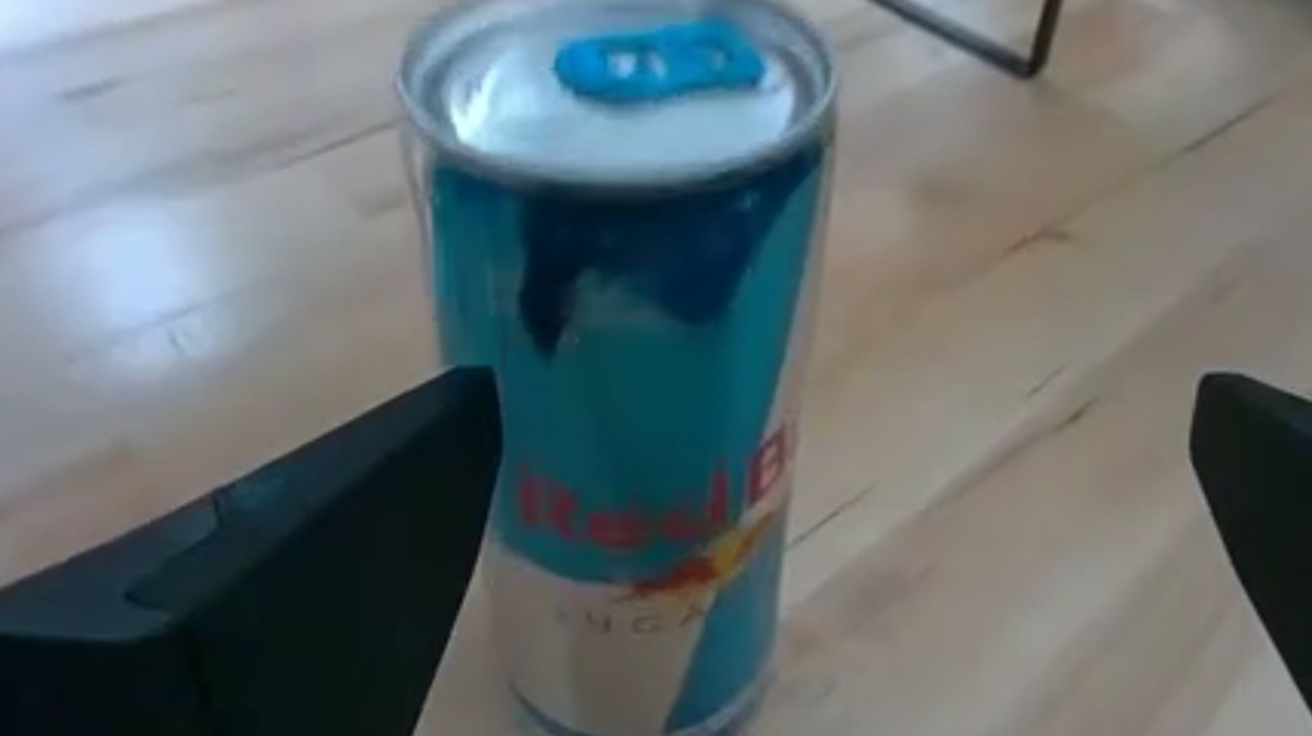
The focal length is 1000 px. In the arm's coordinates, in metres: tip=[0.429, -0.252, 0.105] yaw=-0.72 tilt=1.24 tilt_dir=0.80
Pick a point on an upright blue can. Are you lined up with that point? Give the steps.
Upright blue can: pixel (620, 341)
Where the gripper would land, going straight down: below the image
Offset right in the image ≈ -0.027 m
Offset up in the image ≈ 0.011 m
Image right, in the arm's axes = (cos(yaw), sin(yaw)) = (cos(-0.72), sin(-0.72)) = (0.752, -0.659)
Image up, in the arm's axes = (-sin(yaw), cos(yaw)) = (0.659, 0.752)
Move = offset right * image right + offset up * image up = -0.027 * (0.752, -0.659) + 0.011 * (0.659, 0.752) = (-0.013, 0.026) m
New position = tip + move = (0.429, -0.252) + (-0.013, 0.026) = (0.416, -0.226) m
Distance to move = sqrt((-0.013)^2 + 0.026^2) = 0.029 m
Lined up (within 0.02 m)? 0.029 >= 0.02, so no
